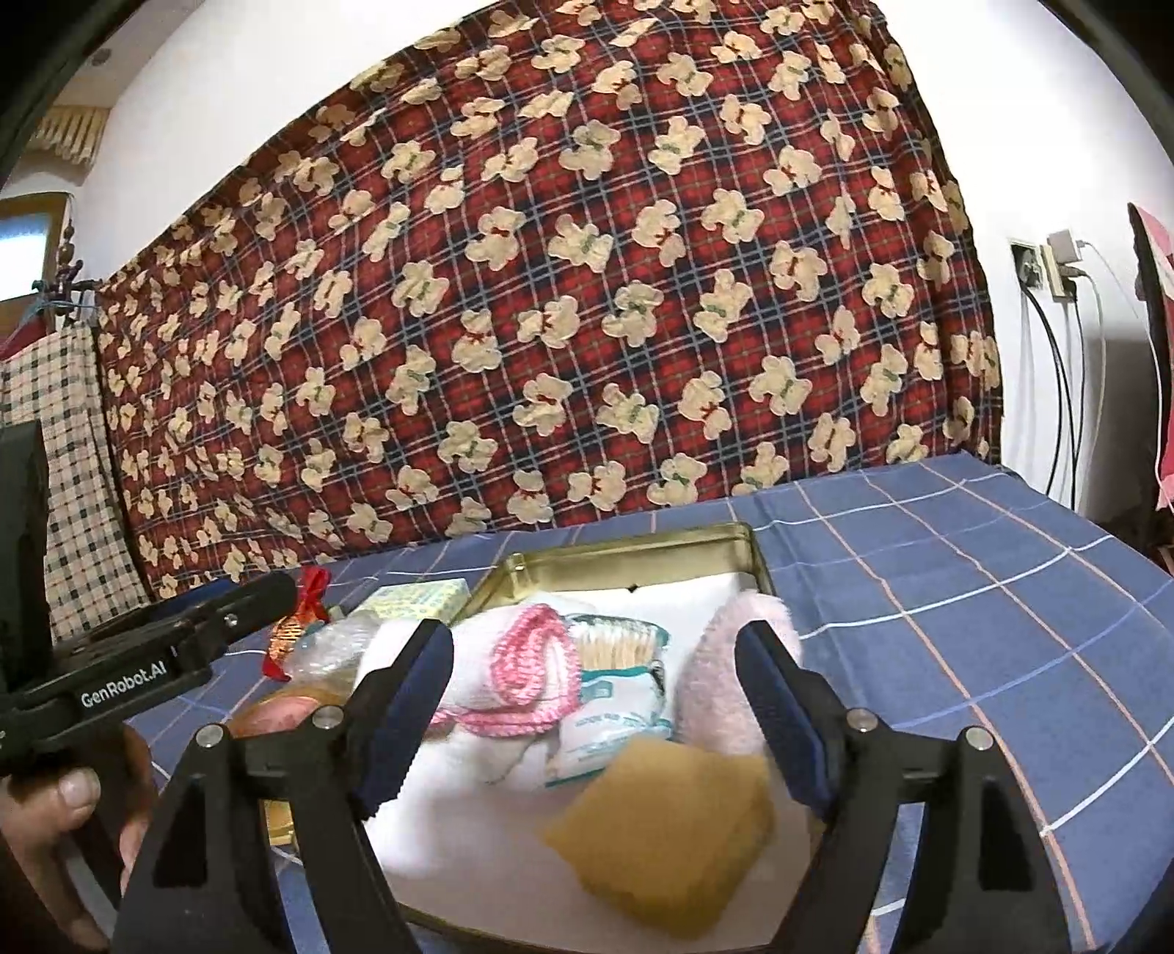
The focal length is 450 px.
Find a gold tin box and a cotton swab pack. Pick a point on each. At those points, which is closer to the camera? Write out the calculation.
Gold tin box: pixel (632, 552), depth ≈ 35.3 cm
Cotton swab pack: pixel (624, 646), depth ≈ 23.5 cm
Compare the depths: 23.5 < 35.3
Closer: cotton swab pack
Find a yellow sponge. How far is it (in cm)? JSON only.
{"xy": [668, 823], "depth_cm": 12.0}
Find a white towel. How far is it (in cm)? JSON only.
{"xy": [475, 669], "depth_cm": 18.2}
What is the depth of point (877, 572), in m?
0.296
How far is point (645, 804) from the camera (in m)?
0.128
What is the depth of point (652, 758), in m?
0.147
